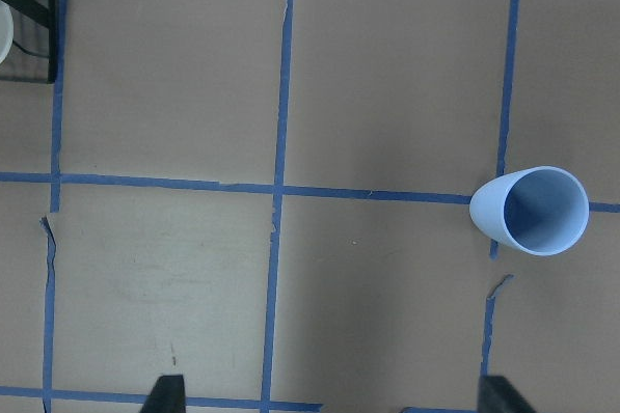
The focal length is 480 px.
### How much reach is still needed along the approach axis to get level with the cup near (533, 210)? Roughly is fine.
~34 centimeters.

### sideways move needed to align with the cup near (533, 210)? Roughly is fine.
24 centimeters to the right.

